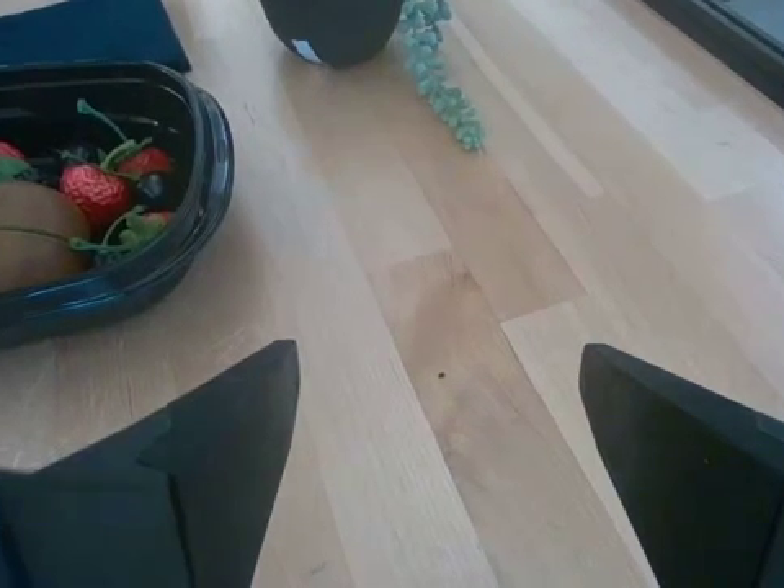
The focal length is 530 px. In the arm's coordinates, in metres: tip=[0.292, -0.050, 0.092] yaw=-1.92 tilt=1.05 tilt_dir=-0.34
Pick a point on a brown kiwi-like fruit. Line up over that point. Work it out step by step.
Brown kiwi-like fruit: pixel (7, 237)
Going straight down, the gripper lands at: (420, 528)
Offset right in the picture ≈ -0.162 m
Offset up in the picture ≈ 0.093 m
Picture right, in the arm's axes = (cos(yaw), sin(yaw)) = (cos(-1.92), sin(-1.92)) = (-0.342, -0.940)
Picture up, in the arm's axes = (-sin(yaw), cos(yaw)) = (0.940, -0.342)
Move = offset right · picture right + offset up · picture up = -0.162 · (-0.342, -0.940) + 0.093 · (0.940, -0.342) = (0.143, 0.120) m
Goal = tip + move = (0.292, -0.050) + (0.143, 0.120) = (0.435, 0.070) m
Length of the move = √(0.143² + 0.120²) = 0.187 m
Lined up before moving (within 0.02 m)? 0.187 ≥ 0.02, so no
